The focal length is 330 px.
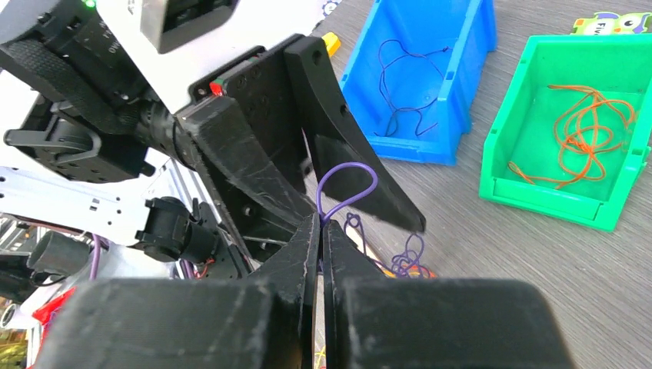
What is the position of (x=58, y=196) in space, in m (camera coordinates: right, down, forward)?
(-0.325, 0.013, 0.396)

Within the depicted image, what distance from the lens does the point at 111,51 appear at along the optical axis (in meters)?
0.17

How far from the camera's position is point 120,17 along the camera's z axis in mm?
137

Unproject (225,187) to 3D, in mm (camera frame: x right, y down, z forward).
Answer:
(-49, 1, 159)

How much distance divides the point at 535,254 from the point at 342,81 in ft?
1.00

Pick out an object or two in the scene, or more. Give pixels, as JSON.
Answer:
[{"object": "purple strand", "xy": [347, 167]}]

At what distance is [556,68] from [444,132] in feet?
0.48

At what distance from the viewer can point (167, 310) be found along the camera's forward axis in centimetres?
3.2

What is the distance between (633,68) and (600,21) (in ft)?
0.33

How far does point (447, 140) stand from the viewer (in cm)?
37.4

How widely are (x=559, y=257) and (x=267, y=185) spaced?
0.33m

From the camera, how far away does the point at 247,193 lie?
5.87 inches

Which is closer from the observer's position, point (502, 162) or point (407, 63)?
point (502, 162)

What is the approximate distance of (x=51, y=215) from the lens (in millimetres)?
393

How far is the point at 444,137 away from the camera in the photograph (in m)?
0.37

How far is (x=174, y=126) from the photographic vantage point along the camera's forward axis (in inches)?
7.50

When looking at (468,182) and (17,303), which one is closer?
(468,182)

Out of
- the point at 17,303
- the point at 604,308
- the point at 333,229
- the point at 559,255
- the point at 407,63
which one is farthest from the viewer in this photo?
the point at 17,303
